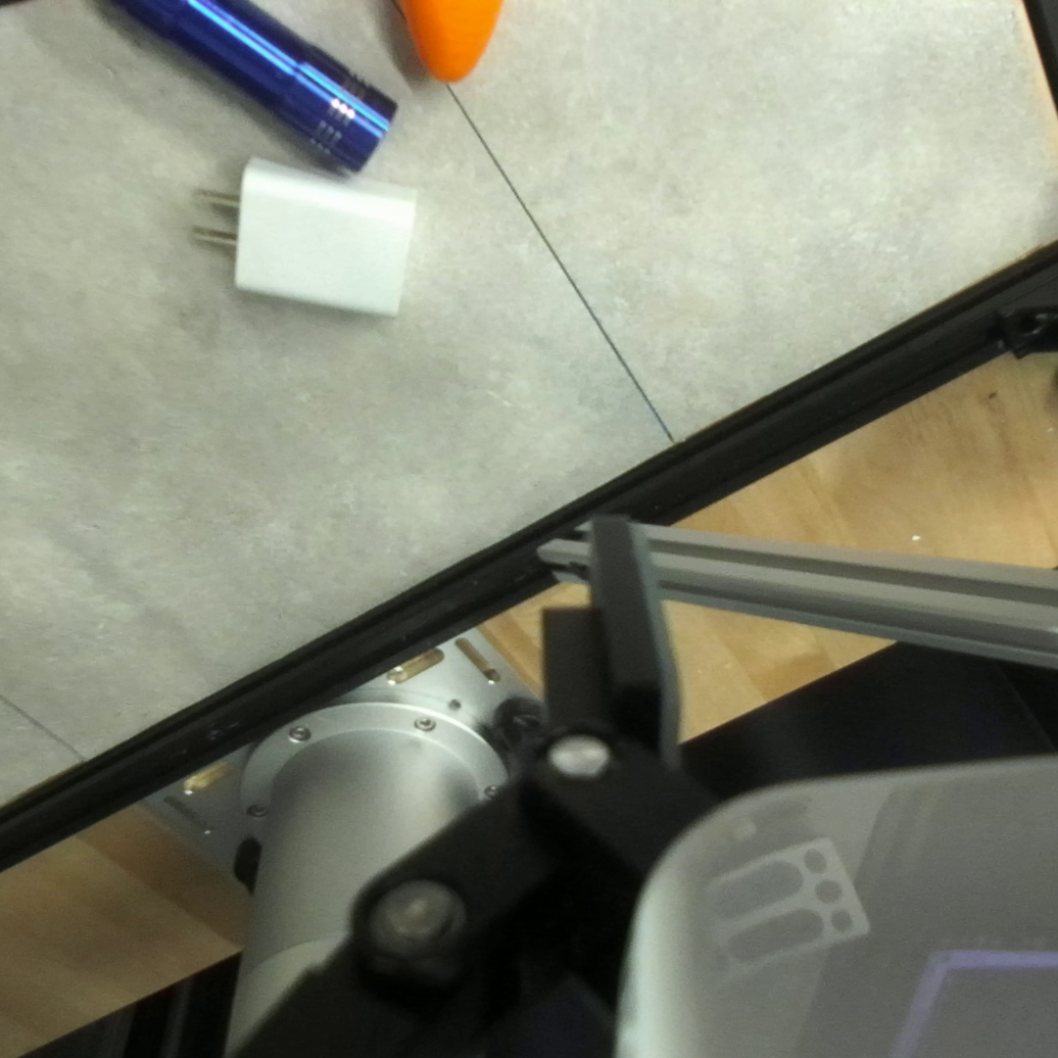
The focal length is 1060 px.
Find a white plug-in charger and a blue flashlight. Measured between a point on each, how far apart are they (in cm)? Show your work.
White plug-in charger: pixel (324, 225), depth ≈ 32.3 cm
Blue flashlight: pixel (305, 101), depth ≈ 30.7 cm
Offset in the image plane ≈ 3.2 cm
Depth offset = 32.3 − 30.7 = 1.6 cm
Distance = √(offset in the image plane² + depth offset²) = √(3.2² + 1.6²) = 3.6 cm
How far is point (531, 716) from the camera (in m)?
0.49
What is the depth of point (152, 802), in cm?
48.3
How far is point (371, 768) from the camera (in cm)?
44.8
